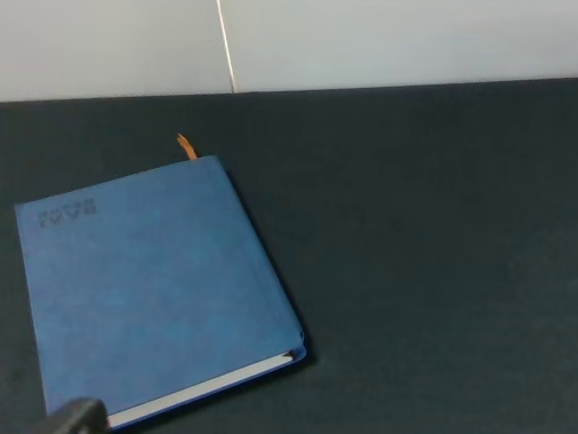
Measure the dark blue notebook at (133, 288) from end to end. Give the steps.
Physical size ~ 15.4 cm
Opposite edges: (33, 326), (260, 241)
Size in the image = sqrt((260 - 33)**2 + (326 - 241)**2) = 242 px
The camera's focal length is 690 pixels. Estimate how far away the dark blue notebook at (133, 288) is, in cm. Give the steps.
Distance from the camera = focal length * physical size / size in the image = 690 * 15.4 / 242 = 43.9 cm
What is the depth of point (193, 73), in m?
0.651
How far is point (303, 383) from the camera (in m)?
0.432
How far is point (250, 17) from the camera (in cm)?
61.4
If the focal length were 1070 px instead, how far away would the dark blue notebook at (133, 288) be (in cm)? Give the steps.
Distance from the camera = focal length * physical size / size in the image = 1070 * 15.4 / 242 = 68.1 cm
